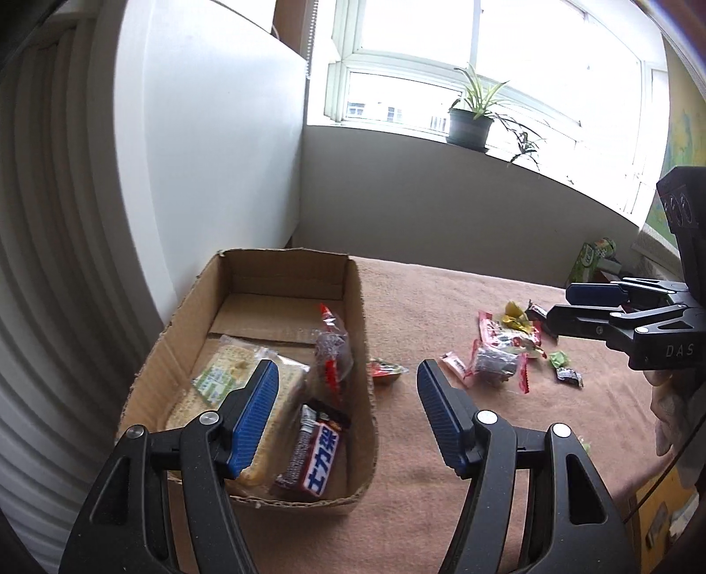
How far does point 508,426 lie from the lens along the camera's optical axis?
0.214 ft

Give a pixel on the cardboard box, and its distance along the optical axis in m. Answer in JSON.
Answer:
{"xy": [362, 353], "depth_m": 0.204}

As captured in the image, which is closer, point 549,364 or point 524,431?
point 524,431

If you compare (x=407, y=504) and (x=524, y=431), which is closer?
(x=524, y=431)

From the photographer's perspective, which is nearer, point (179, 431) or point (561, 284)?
point (179, 431)

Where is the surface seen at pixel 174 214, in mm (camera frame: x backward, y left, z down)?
(-226, 174, -79)

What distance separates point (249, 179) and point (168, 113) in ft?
0.78

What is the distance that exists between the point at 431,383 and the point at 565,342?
366 millimetres

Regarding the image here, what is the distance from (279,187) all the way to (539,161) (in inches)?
65.66

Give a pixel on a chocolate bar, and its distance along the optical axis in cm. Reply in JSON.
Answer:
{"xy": [318, 455], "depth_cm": 16.0}

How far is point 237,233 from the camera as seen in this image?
400 mm

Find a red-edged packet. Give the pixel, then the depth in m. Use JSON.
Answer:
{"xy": [331, 348], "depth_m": 0.213}

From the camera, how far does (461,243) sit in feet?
2.75

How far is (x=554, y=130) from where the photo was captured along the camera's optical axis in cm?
111.3

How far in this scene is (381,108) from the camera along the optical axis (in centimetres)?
123.5

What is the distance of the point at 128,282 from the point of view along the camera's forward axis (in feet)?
0.62

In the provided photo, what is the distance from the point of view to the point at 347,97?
46.56 inches

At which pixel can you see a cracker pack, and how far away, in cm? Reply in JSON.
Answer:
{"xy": [230, 375], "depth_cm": 19.1}

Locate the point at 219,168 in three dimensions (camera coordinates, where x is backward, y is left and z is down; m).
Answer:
(-0.295, 0.166, -0.161)

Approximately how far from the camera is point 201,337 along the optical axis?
9.87 inches

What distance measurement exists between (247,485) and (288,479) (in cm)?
2.8
